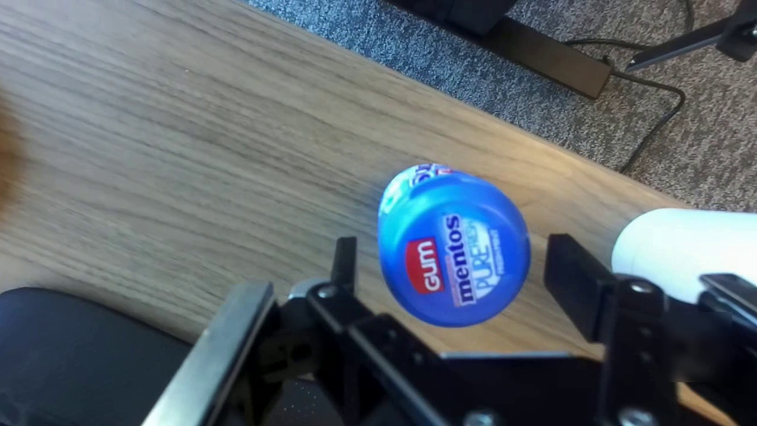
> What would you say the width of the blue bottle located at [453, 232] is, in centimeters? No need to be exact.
5
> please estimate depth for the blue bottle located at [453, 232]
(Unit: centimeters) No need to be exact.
14
